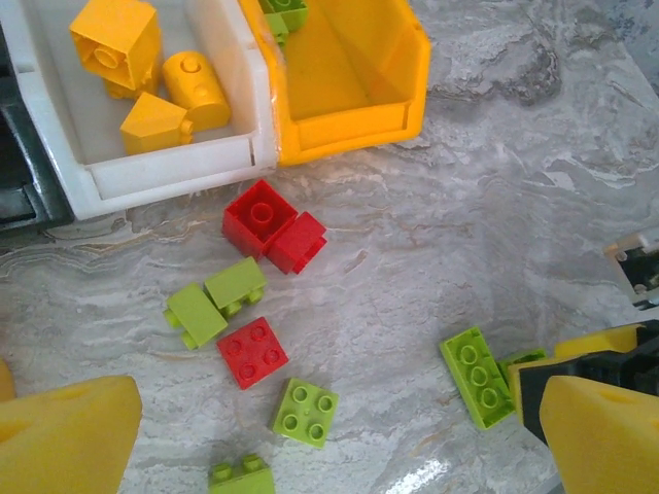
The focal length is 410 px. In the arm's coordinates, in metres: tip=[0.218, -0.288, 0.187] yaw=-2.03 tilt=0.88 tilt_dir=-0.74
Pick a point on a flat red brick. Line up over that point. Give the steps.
Flat red brick: at (252, 352)
Where the gripper would land: (249, 406)
Gap right in the picture ≈ -0.003 m
Gap up in the picture ≈ 0.029 m
Picture right, in the arm's axes = (cos(yaw), sin(yaw)) = (cos(-2.03), sin(-2.03)) = (-0.443, -0.896)
Picture up, in the arm's axes = (-sin(yaw), cos(yaw)) = (0.896, -0.443)
Move = gap right · picture right + gap up · picture up = -0.003 · (-0.443, -0.896) + 0.029 · (0.896, -0.443) = (0.027, -0.010) m
Goal = tip + move = (0.218, -0.288) + (0.027, -0.010) = (0.245, -0.298) m
Length of the move = √(0.027² + (-0.010)²) = 0.029 m
Lined up before moving (within 0.02 m)? 0.029 ≥ 0.02, so no
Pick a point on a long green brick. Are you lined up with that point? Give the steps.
Long green brick: at (476, 377)
Where the gripper would land: (249, 406)
Gap right in the picture ≈ 0.154 m
Gap up in the picture ≈ 0.019 m
Picture right, in the arm's axes = (cos(yaw), sin(yaw)) = (cos(-2.03), sin(-2.03)) = (-0.443, -0.896)
Picture up, in the arm's axes = (-sin(yaw), cos(yaw)) = (0.896, -0.443)
Move = gap right · picture right + gap up · picture up = 0.154 · (-0.443, -0.896) + 0.019 · (0.896, -0.443) = (-0.051, -0.146) m
Goal = tip + move = (0.218, -0.288) + (-0.051, -0.146) = (0.167, -0.434) m
Length of the move = √((-0.051)² + (-0.146)²) = 0.155 m
Lined up (within 0.02 m)? 0.155 ≥ 0.02, so no
